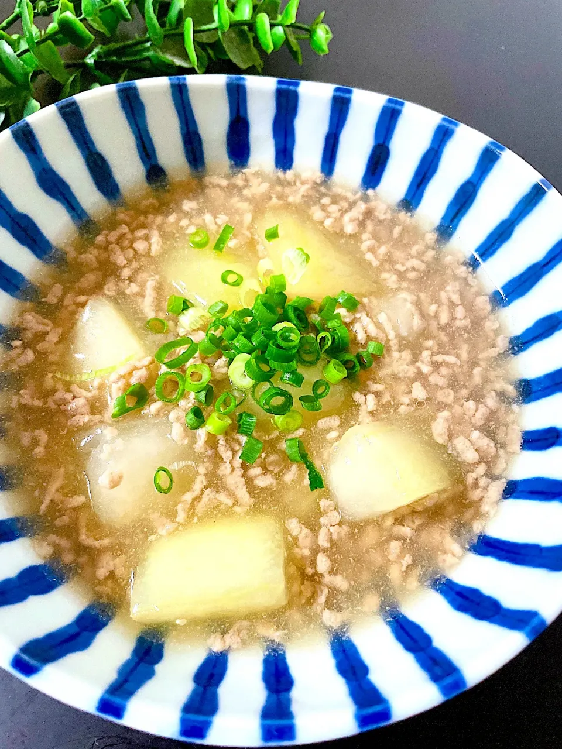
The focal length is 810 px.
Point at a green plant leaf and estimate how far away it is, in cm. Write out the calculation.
Position in the image: (241, 48)
Edges: (229, 29), (260, 71)
Apparent size = sqrt((260 - 229)**2 + (71 - 29)**2) = 52 px
True size ~ 1.8 cm
Distance = focal length * true size / apparent size = 810 * 1.8 / 52 = 28.0 cm
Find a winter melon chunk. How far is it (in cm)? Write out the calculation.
Position in the image: (211, 571)
Edges: (132, 594), (283, 552)
Apparent size = sqrt((283 - 132)**2 + (594 - 552)**2) = 157 px
True size ~ 4.1 cm
Distance = focal length * true size / apparent size = 810 * 4.1 / 157 = 21.2 cm
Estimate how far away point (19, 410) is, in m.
0.23
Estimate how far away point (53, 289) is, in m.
0.25
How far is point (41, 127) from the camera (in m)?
0.23
